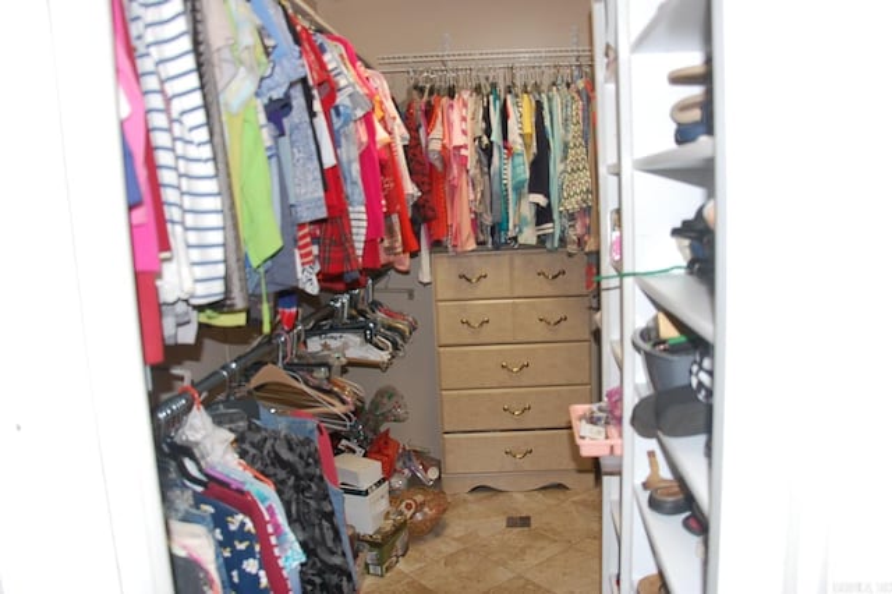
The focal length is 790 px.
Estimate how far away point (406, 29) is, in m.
4.422
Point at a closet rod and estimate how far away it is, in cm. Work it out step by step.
Pixel: (484, 56)
Opposite edges: (378, 59), (590, 50)
Size in the image = √((590 − 378)² + (59 − 50)²) = 212 px
True size ≈ 116.1 cm
Distance from the camera = focal length × true size ÷ size in the image = 790 × 116.1 ÷ 212 = 432.6 cm
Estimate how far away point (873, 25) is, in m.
1.431
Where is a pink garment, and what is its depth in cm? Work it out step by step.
Pixel: (368, 165)
Opposite edges: (346, 39), (379, 265)
Size in the image = √((379 − 346)² + (265 − 39)²) = 228 px
True size ≈ 85.8 cm
Distance from the camera = focal length × true size ÷ size in the image = 790 × 85.8 ÷ 228 = 297.3 cm
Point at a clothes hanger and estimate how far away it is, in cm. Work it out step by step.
Pixel: (294, 393)
Opposite edges: (252, 377), (351, 414)
Size in the image = √((351 − 252)² + (414 − 377)²) = 106 px
True size ≈ 42.8 cm
Distance from the camera = focal length × true size ÷ size in the image = 790 × 42.8 ÷ 106 = 319.0 cm
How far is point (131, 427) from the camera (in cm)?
155.0
